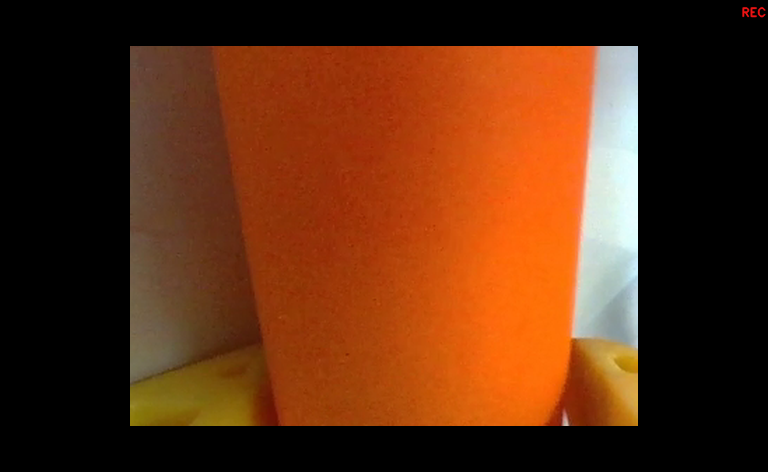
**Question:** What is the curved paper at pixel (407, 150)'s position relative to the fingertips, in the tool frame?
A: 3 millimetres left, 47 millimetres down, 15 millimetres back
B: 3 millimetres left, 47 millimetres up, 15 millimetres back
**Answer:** B: 3 millimetres left, 47 millimetres up, 15 millimetres back

